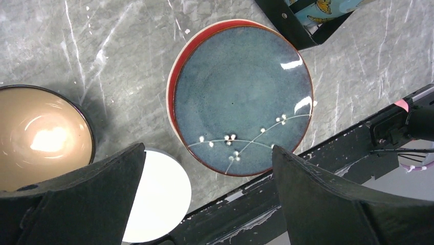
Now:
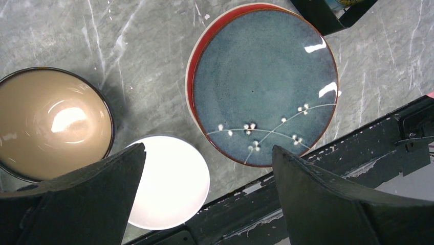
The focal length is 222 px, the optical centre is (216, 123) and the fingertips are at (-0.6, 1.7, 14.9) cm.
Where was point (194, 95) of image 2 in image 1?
[175, 108]
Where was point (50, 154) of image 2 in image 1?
[29, 171]
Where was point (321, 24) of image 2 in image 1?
[296, 39]
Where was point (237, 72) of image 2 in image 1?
[217, 85]
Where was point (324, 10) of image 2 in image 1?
[298, 26]
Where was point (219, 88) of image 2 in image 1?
[199, 101]
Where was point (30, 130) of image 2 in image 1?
[7, 148]
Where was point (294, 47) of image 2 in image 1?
[271, 61]
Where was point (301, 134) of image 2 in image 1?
[279, 143]
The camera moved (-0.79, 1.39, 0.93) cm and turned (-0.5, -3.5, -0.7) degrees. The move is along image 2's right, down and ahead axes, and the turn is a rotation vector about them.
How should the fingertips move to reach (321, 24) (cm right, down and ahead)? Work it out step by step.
Same point in image 1: (296, 39)
Lens distortion: small, but the parallax is too slight for a reliable depth
Depth: about 29.8 cm
Right of the camera: about 14.3 cm
Down from the camera: about -13.6 cm
Offset = (right, down, depth) - fingertips = (14.3, -13.6, 29.8) - (-0.6, 1.7, 14.9) = (14.9, -15.3, 14.9) cm
Between the fingers? no
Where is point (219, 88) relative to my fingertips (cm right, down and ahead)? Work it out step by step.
Same point in image 1: (199, 101)
Lens distortion: small
Corrected for the turn = (199, 101) rotated by (0.5, 3.5, 0.7) degrees = (213, 99)
Parallax in y = 99 - 88 = 11 px
Pixels from centre = 99 - 123 = -24 px
Depth = (focal length * move down - pixels from centre * move ahead) / parallax = (222 * 1.39 - (-24) * 0.93) / 11 = (308.58 - (-22.32)) / 11 = 330.9 / 11 = 30.1 cm
Right of the camera = (x - centre x) * depth / focal length = (219 - 216) * 30.1 / 222 = 0.4 cm
Down from the camera = (y - centre y) * depth / focal length = (88 - 123) * 30.1 / 222 = -4.7 cm
Offset = (right, down, depth) - fingertips = (0.4, -4.7, 30.1) - (-0.6, 1.7, 14.9) = (1.0, -6.4, 15.2) cm
Between the fingers? no
